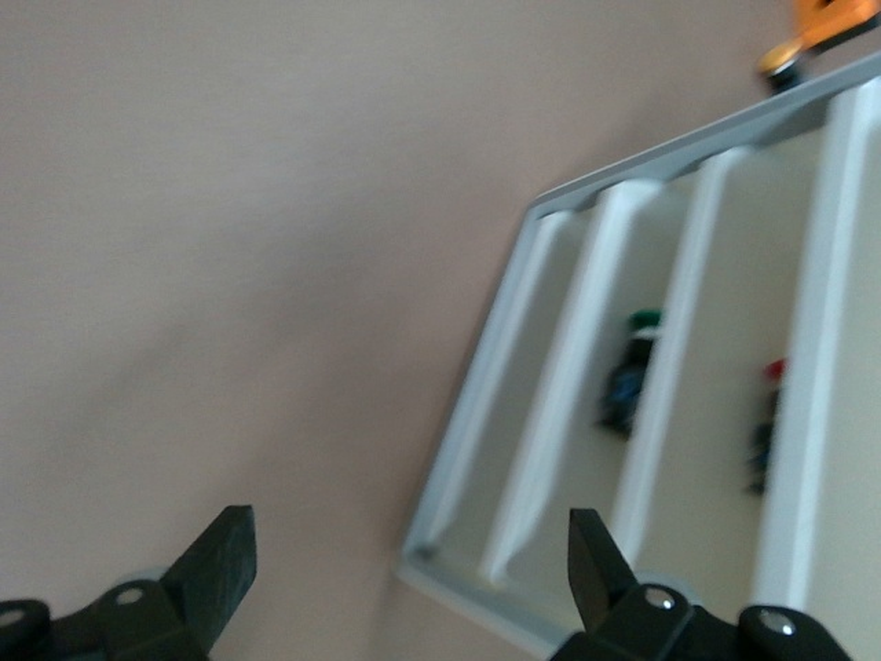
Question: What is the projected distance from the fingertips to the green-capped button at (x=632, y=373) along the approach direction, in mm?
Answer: That'd be 158 millimeters.

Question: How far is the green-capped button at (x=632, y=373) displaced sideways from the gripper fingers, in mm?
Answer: About 122 millimeters to the right, I think.

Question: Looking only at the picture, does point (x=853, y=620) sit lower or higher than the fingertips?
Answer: In the picture, point (x=853, y=620) appears lower than the fingertips.

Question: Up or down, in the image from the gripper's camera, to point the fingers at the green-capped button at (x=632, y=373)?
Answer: Should be up.

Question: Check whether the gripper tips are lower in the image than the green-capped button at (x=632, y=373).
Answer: Yes.

